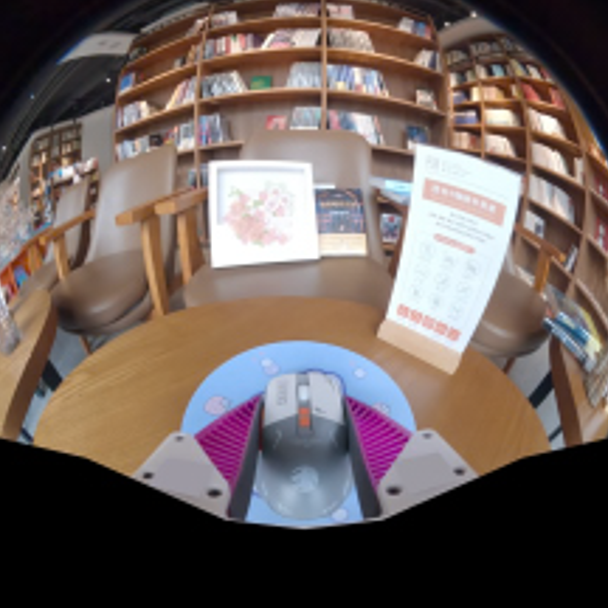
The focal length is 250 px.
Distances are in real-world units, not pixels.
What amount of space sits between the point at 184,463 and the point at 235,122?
2045 millimetres

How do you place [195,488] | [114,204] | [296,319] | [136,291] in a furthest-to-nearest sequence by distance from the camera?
[114,204], [136,291], [296,319], [195,488]

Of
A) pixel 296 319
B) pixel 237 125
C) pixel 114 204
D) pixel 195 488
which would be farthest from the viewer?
pixel 237 125

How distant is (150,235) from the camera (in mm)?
544

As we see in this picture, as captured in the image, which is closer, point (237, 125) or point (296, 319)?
point (296, 319)

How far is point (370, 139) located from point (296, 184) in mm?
1097

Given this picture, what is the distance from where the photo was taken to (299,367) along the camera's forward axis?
0.242 m

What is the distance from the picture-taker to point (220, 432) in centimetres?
10.7

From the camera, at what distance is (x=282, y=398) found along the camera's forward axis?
0.510 ft

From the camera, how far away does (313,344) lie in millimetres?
268

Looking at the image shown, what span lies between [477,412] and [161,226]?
0.917 metres

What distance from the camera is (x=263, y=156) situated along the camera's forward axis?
713 mm

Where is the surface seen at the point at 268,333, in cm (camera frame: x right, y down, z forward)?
(-4.1, 3.4, 28.3)

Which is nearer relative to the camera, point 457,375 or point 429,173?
point 429,173

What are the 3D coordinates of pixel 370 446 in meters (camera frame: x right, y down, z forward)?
(0.031, 0.066, 0.098)

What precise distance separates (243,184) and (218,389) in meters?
0.555

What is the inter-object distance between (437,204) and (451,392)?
18.8 cm

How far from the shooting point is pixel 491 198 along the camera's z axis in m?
0.148

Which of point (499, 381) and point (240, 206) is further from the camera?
point (240, 206)

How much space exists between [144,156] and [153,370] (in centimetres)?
95.5

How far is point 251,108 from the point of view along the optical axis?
1.376 metres

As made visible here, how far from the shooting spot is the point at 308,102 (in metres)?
1.353

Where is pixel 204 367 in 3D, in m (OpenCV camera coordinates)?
(-0.104, 0.065, 0.236)
